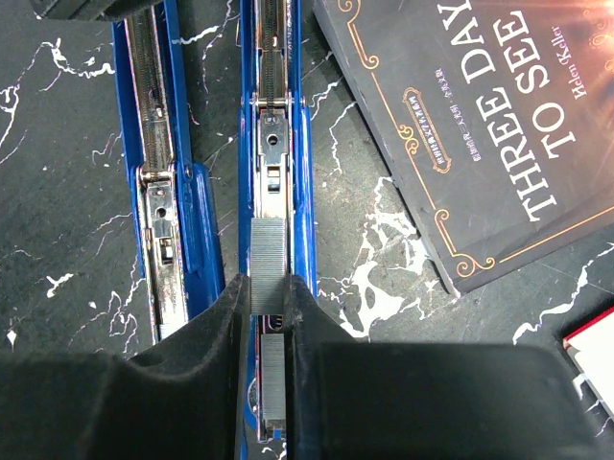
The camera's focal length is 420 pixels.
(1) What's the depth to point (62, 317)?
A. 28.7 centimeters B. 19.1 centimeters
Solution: B
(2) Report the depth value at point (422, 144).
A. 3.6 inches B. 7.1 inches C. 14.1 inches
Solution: B
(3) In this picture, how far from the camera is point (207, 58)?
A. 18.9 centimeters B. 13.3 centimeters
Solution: A
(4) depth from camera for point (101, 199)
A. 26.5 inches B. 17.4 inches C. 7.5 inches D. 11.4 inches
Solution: C
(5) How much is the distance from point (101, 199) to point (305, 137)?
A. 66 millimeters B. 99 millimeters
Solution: B
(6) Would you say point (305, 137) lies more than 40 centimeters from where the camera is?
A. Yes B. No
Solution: B
